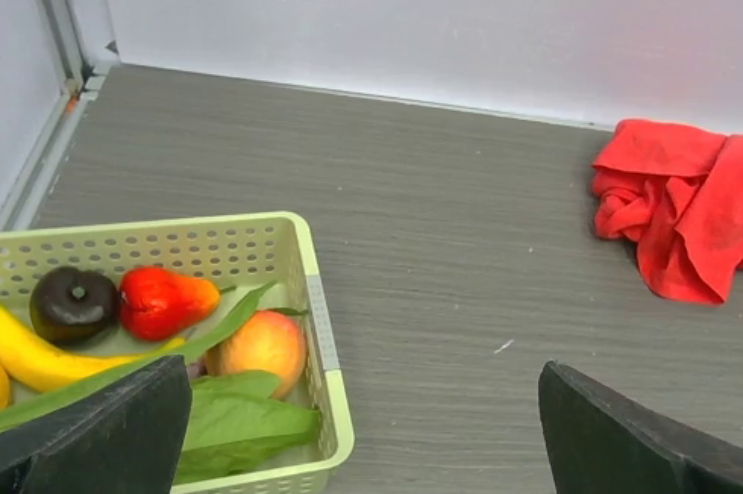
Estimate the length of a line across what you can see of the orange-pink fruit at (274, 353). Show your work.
True size ≈ 5.5 cm
Endpoints: (232, 336), (303, 366)
Size in the image = √((303 − 232)² + (366 − 336)²) = 77 px
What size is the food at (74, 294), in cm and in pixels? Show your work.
True size ≈ 5.4 cm
Endpoints: (74, 268), (74, 341)
Size in the image = 341 − 268 = 73 px
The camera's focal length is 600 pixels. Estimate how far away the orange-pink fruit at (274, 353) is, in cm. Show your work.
Distance from the camera = focal length × true size / size in the image = 600 × 5.5 / 77 = 42.9 cm
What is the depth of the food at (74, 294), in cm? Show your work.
Distance from the camera = focal length × true size / size in the image = 600 × 5.4 / 73 = 44.4 cm
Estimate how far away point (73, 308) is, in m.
0.425
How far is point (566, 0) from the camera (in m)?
0.633
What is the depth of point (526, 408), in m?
0.490
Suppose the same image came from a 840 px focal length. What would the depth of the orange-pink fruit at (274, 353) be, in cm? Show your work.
Distance from the camera = focal length × true size / size in the image = 840 × 5.5 / 77 = 60.0 cm
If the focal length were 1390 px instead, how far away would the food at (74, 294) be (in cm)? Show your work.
Distance from the camera = focal length × true size / size in the image = 1390 × 5.4 / 73 = 102.8 cm
